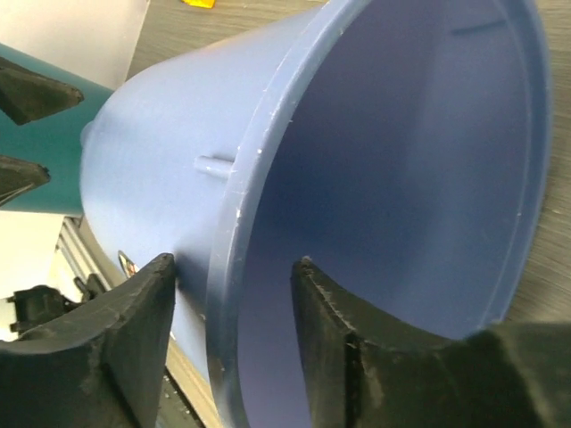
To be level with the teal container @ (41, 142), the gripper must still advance 30 centimetres.
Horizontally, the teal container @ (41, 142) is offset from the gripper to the left.
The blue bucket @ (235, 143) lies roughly 5 centimetres from the fingertips.
